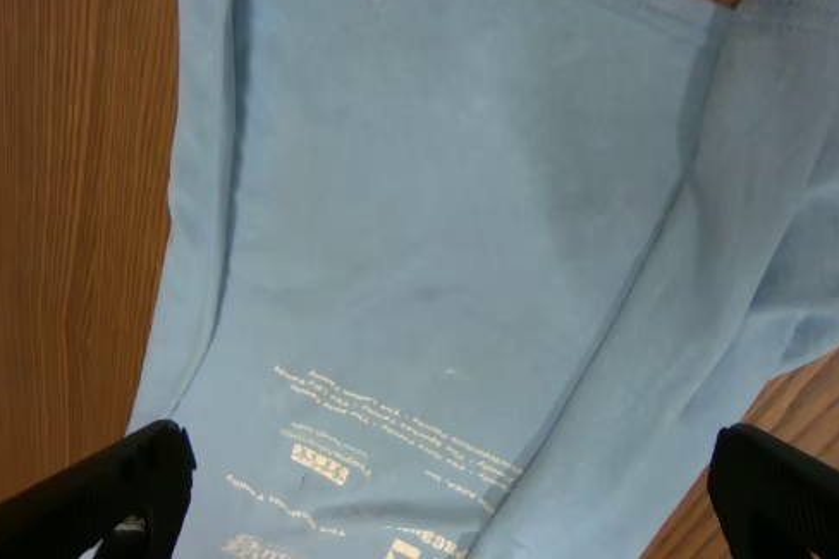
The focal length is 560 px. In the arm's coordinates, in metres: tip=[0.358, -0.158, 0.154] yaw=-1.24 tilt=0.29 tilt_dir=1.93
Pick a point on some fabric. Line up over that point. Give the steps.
Fabric: at (564, 190)
Where the gripper would land: (564, 173)
Error right in the picture ≈ 0.001 m
Error up in the picture ≈ -0.008 m
Picture right, in the arm's axes = (cos(yaw), sin(yaw)) = (cos(-1.24), sin(-1.24)) = (0.325, -0.946)
Picture up, in the arm's axes = (-sin(yaw), cos(yaw)) = (0.946, 0.325)
Move = error right × picture right + error up × picture up = 0.001 × (0.325, -0.946) + (-0.008) × (0.946, 0.325) = (-0.007, -0.004) m
Target = tip + move = (0.358, -0.158) + (-0.007, -0.004) = (0.351, -0.162) m
Distance to move = √((-0.007)² + (-0.004)²) = 0.008 m
Already lined up (within 0.02 m)? 0.008 < 0.02, so yes
